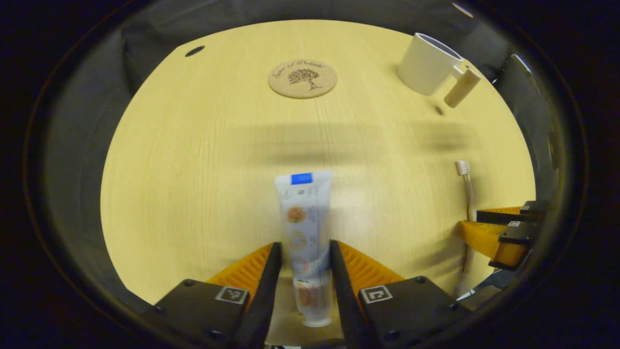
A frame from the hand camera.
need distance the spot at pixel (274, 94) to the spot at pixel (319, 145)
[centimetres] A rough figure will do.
~10 cm.

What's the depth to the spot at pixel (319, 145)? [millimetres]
~168 mm.

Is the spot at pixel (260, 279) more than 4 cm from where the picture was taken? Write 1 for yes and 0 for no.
1

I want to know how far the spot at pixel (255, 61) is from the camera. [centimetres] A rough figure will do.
~21 cm.

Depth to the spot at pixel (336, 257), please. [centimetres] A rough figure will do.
~12 cm.

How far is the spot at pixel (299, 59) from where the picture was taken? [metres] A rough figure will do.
~0.21 m.

